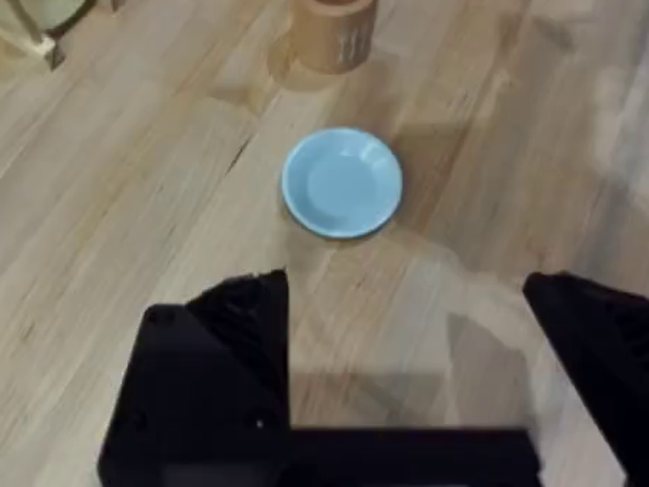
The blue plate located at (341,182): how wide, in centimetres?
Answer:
About 7.9 centimeters
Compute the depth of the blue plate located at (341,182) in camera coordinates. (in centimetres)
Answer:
About 34.9 centimeters
